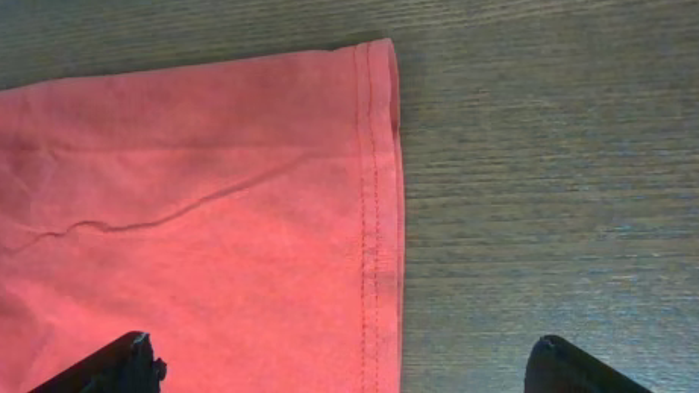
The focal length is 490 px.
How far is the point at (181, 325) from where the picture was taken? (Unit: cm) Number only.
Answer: 21.4
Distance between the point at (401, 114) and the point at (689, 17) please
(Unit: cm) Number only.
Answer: 11.8
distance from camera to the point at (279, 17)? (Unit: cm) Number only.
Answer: 21.8
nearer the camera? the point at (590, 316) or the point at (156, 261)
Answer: point at (590, 316)
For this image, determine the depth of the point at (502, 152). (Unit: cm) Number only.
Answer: 19.8
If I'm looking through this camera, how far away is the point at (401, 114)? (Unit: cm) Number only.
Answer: 20.6
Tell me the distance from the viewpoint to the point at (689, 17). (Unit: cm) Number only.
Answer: 19.0
